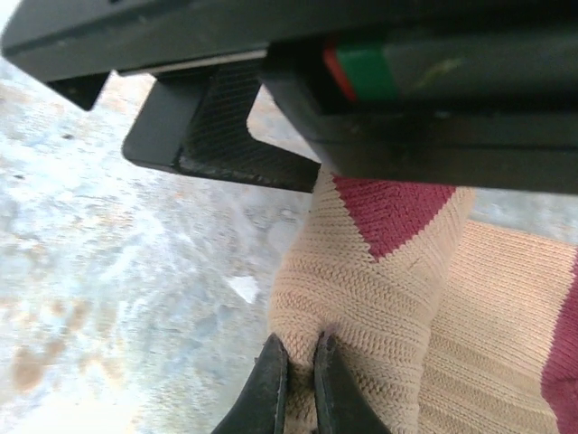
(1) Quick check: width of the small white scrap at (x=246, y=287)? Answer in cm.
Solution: 1.0 cm
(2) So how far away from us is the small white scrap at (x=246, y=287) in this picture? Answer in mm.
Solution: 128 mm
